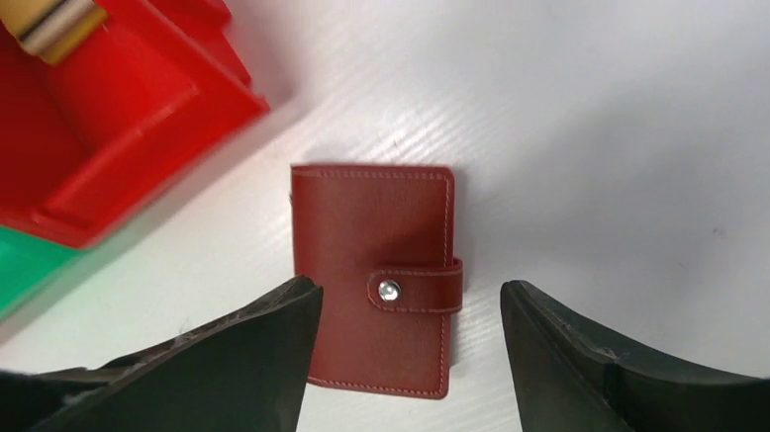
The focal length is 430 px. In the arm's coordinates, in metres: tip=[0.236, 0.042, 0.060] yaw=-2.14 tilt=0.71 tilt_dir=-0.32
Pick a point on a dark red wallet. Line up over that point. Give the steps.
Dark red wallet: at (371, 212)
Spot straight below the gripper: (428, 262)
Offset right in the image ≈ -0.025 m
Offset up in the image ≈ 0.022 m
Image right, in the arm's axes = (cos(yaw), sin(yaw)) = (cos(-2.14), sin(-2.14)) = (-0.539, -0.842)
Image up, in the arm's axes = (-sin(yaw), cos(yaw)) = (0.842, -0.539)
Move = offset right × image right + offset up × image up = -0.025 × (-0.539, -0.842) + 0.022 × (0.842, -0.539) = (0.032, 0.009) m
New position = tip + move = (0.236, 0.042) + (0.032, 0.009) = (0.268, 0.051) m
Distance to move = √(0.032² + 0.009²) = 0.033 m
Lined up before the move (within 0.02 m)? 0.033 ≥ 0.02, so no
